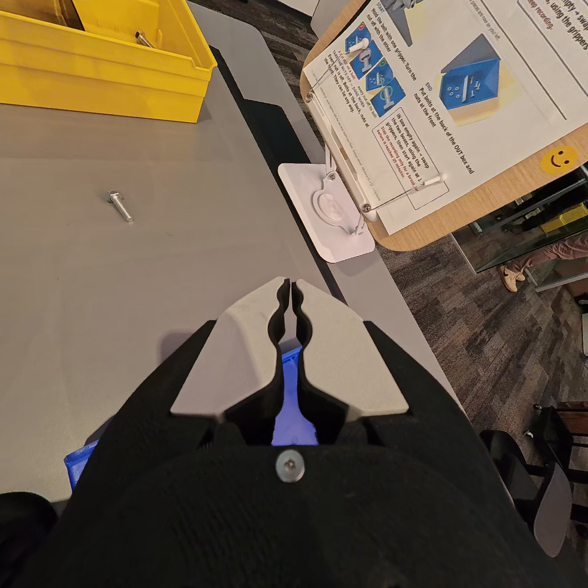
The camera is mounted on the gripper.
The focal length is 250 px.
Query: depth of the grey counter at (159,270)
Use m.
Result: about 0.312m
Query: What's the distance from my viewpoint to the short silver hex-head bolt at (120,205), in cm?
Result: about 30.7cm
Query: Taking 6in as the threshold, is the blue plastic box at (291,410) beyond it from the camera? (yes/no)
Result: yes
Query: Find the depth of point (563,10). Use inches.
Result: about 8.7in
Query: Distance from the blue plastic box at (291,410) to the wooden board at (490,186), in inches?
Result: about 13.9in
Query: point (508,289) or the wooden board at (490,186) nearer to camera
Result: the wooden board at (490,186)
